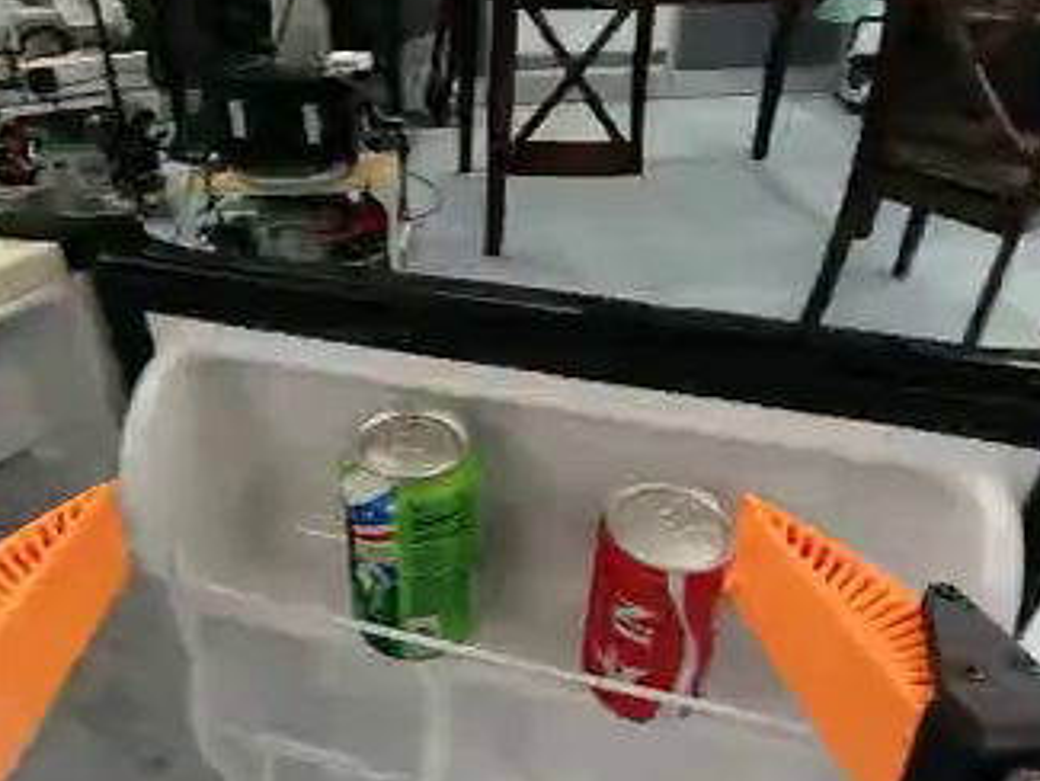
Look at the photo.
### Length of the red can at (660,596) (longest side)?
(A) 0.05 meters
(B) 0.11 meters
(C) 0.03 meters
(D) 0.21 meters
B

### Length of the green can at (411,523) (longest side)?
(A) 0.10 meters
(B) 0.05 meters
A

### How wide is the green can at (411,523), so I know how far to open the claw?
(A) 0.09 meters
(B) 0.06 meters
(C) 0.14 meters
B

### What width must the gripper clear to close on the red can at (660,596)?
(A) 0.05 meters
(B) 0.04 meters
A

